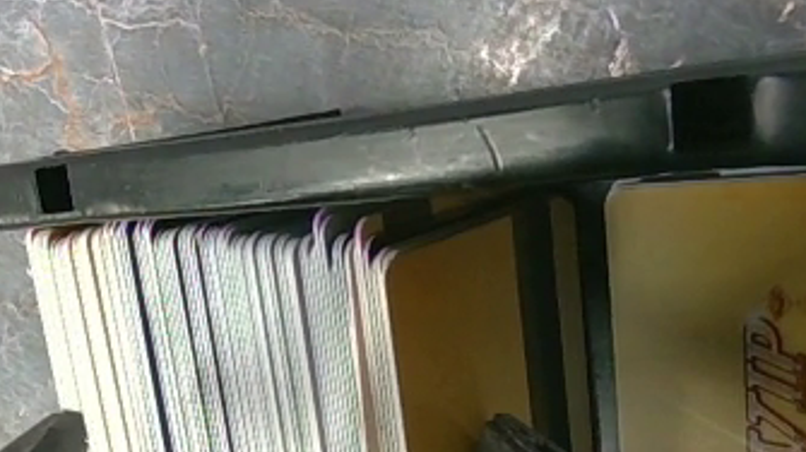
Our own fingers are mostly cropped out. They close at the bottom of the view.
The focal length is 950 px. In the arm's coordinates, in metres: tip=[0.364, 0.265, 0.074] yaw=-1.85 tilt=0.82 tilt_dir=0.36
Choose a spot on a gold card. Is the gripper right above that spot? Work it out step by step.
Gold card: pixel (799, 347)
Where the gripper would land: (293, 421)
Offset right in the picture ≈ 0.069 m
Offset up in the picture ≈ 0.011 m
Picture right, in the arm's axes = (cos(yaw), sin(yaw)) = (cos(-1.85), sin(-1.85)) = (-0.276, -0.961)
Picture up, in the arm's axes = (-sin(yaw), cos(yaw)) = (0.961, -0.276)
Move = offset right * picture right + offset up * picture up = 0.069 * (-0.276, -0.961) + 0.011 * (0.961, -0.276) = (-0.008, -0.069) m
Goal = tip + move = (0.364, 0.265) + (-0.008, -0.069) = (0.356, 0.196) m
Distance to move = sqrt((-0.008)^2 + (-0.069)^2) = 0.069 m
Lined up (within 0.02 m)? 0.069 >= 0.02, so no
